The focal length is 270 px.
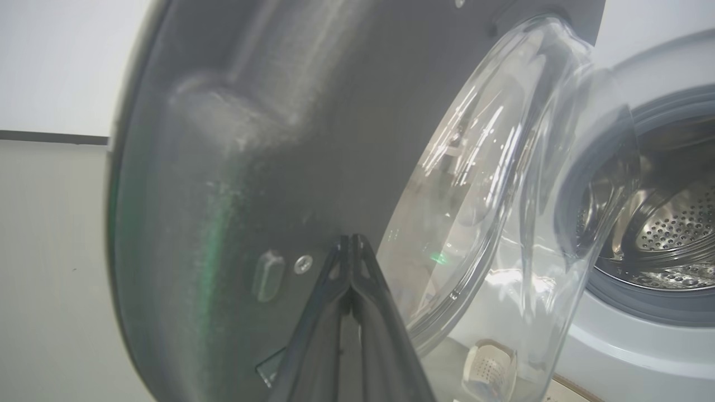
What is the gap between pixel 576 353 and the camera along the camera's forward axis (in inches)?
18.22
